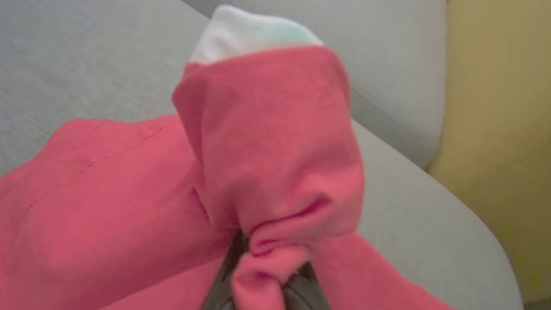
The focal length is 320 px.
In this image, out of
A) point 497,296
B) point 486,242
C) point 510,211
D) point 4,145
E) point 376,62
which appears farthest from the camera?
point 376,62

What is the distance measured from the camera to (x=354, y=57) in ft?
1.70

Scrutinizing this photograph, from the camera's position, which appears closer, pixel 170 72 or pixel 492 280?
pixel 170 72

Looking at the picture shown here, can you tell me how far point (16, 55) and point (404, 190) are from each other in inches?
13.60

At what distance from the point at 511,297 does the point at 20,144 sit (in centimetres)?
46.2

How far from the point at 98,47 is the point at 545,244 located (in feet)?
1.97

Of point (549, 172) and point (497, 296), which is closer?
point (497, 296)

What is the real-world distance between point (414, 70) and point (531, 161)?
25.3cm

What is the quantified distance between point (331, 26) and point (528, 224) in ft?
1.34

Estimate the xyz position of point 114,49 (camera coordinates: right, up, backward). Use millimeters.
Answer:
(-121, 79, -249)

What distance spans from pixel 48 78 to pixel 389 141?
430 millimetres

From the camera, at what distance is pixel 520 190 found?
43.3 cm

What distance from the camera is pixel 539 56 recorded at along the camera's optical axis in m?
0.53

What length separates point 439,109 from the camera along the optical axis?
1.925ft

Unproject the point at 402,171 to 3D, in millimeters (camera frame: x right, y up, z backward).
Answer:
(144, -19, -368)

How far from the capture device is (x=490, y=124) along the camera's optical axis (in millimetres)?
512

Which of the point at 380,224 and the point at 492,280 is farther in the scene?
the point at 492,280

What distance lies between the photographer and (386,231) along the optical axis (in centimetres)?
27.3

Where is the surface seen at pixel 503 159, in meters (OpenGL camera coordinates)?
(0.316, -0.007, -0.451)

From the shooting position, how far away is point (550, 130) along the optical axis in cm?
41.2

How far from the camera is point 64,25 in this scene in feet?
0.79

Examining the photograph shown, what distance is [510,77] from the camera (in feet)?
1.84

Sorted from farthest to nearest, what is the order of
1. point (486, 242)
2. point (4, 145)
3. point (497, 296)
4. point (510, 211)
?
point (510, 211) → point (486, 242) → point (497, 296) → point (4, 145)
